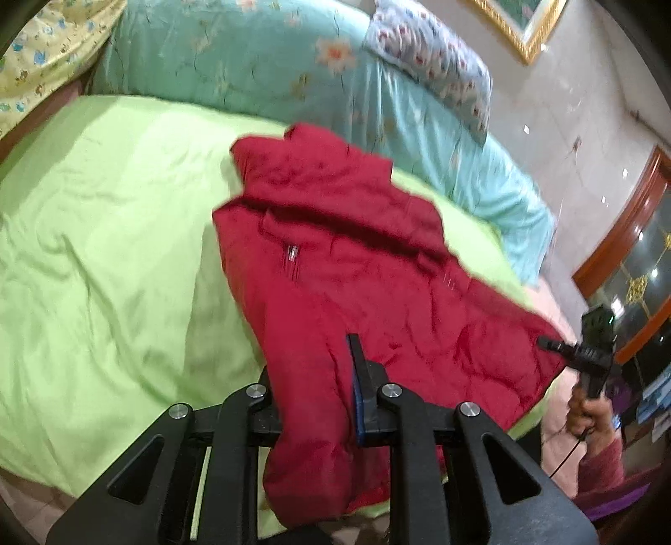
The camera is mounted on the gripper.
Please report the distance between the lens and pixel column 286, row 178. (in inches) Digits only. 13.6
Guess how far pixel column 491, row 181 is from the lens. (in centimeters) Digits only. 82.7
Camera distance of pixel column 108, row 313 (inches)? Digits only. 6.6
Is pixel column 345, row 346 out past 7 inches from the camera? nope
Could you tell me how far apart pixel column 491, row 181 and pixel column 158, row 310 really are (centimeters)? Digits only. 110.9
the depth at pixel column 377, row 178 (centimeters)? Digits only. 42.8
